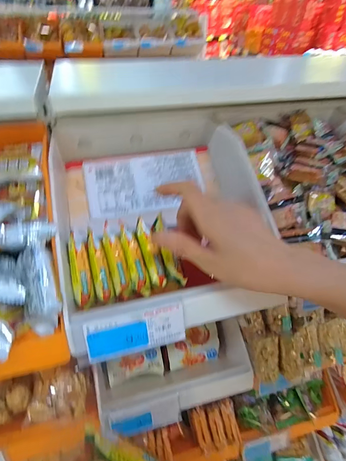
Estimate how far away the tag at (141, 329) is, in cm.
26.7
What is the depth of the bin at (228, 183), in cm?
34.6
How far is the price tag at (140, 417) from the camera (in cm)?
38.7
